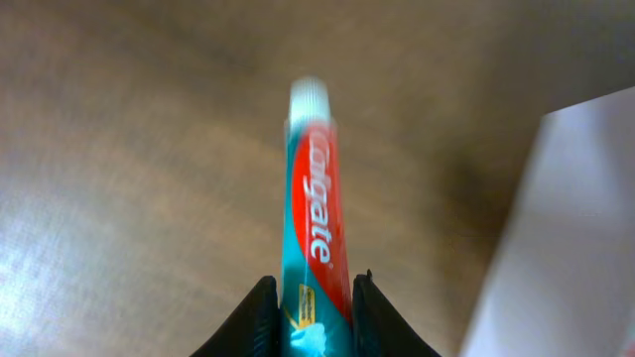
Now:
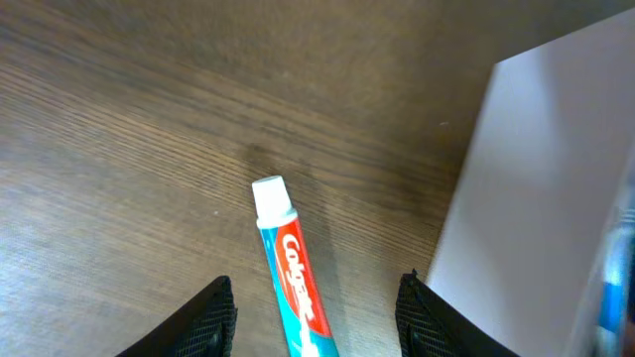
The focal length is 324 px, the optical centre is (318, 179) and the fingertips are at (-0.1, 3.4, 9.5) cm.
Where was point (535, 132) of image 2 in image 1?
[592, 185]
